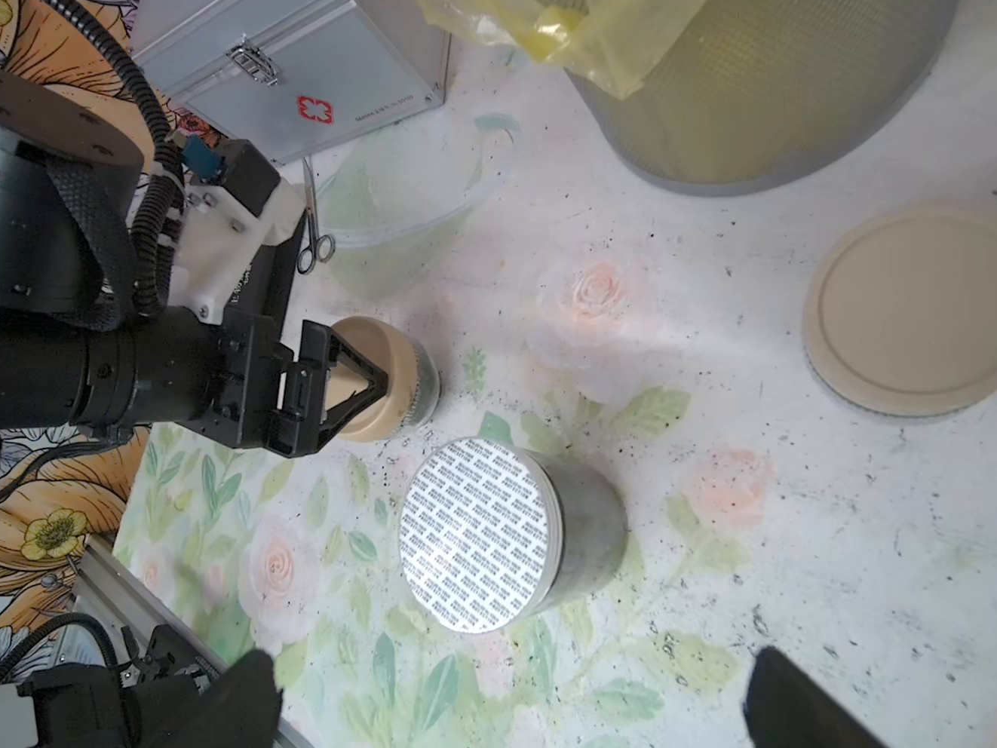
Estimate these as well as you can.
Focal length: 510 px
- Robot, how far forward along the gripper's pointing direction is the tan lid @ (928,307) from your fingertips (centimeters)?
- 13.7 cm.
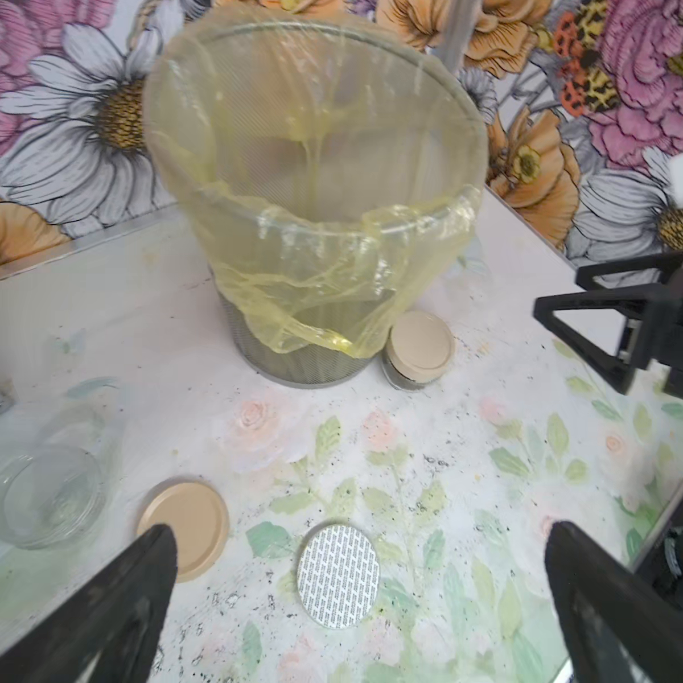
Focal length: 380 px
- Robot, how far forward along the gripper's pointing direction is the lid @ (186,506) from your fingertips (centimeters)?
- 20.1 cm.
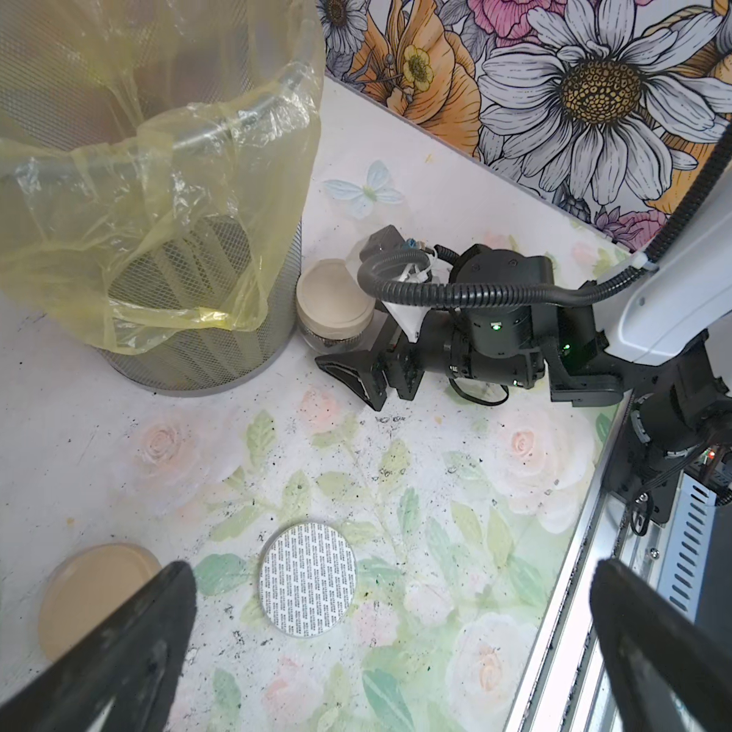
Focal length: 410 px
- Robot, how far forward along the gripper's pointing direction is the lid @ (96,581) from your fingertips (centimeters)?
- 14.9 cm.
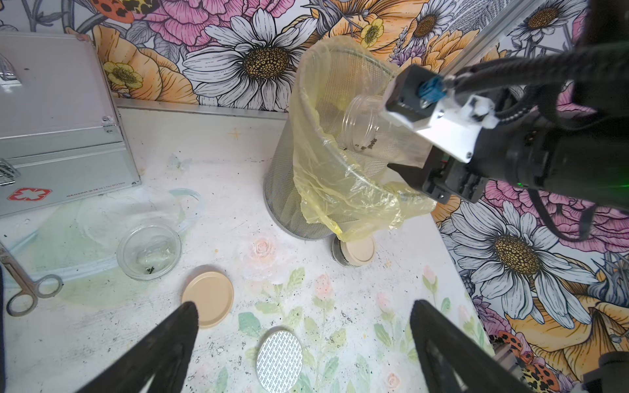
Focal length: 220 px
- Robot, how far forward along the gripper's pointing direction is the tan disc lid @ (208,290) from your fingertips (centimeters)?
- 19.6 cm.
